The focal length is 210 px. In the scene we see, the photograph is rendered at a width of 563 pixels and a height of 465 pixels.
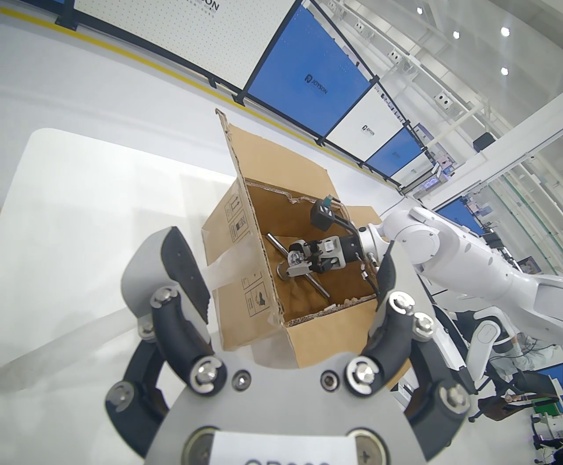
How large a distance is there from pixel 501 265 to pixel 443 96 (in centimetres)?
636.0

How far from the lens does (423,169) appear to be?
4.644 meters

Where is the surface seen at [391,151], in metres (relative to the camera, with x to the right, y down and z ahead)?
(1.966, -1.519, 3.889)

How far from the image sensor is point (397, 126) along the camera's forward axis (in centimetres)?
337.9

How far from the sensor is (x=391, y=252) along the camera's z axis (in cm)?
11.2

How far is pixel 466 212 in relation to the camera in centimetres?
483.2

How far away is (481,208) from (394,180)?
7.950 ft

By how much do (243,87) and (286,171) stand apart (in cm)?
229.3

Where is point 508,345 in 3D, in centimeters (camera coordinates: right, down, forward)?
(165.7, 84.7, 141.0)

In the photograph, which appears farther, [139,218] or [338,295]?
[338,295]

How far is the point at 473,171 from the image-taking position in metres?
4.636

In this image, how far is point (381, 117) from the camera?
312.4cm

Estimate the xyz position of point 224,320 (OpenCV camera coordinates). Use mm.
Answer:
(-102, 146, 346)

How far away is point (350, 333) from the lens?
0.981 feet

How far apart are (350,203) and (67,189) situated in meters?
2.754

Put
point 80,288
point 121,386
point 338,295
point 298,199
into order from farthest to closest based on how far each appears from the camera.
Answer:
point 338,295, point 298,199, point 80,288, point 121,386

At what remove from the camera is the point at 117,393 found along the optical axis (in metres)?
0.061

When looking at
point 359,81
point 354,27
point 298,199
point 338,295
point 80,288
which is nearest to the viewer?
point 80,288

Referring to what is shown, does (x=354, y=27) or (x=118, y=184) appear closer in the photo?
(x=118, y=184)

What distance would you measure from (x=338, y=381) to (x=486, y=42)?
6.717 metres

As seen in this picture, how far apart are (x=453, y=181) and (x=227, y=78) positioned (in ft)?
17.829

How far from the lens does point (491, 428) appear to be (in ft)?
6.472

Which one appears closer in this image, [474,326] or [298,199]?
[298,199]
